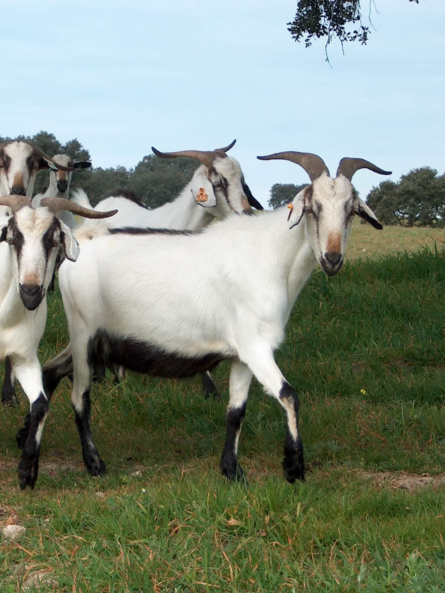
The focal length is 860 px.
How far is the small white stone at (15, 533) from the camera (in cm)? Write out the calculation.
Edge pixels: (2, 532), (25, 532)
Actual span: about 14.3 cm
Span in pixels = 25 - 2 = 23 px
Distance from the camera = focal length * actual span / span in pixels = 860 * 14.3 / 23 = 534.7 cm
